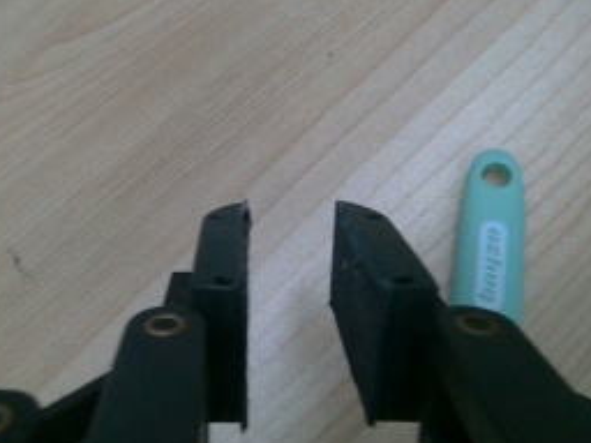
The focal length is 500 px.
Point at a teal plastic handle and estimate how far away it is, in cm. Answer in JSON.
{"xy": [490, 248], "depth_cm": 13.5}
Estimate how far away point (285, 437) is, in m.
0.14
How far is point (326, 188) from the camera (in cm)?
15.8
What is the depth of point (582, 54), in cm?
15.2
